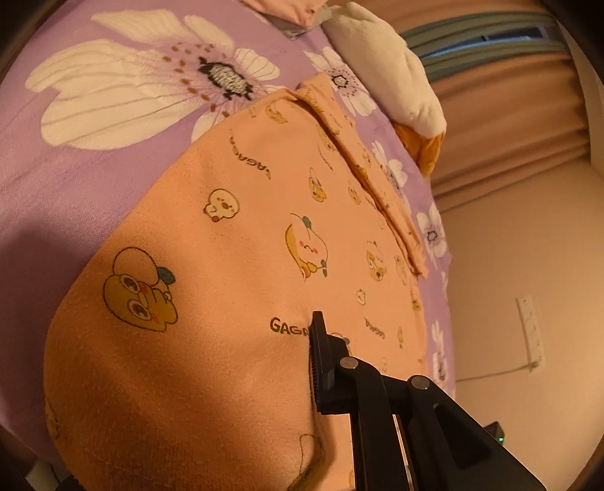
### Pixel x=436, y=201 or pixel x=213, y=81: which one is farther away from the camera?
pixel x=436, y=201

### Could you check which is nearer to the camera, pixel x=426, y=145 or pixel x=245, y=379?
pixel x=245, y=379

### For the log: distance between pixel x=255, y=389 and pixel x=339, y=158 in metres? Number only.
0.227

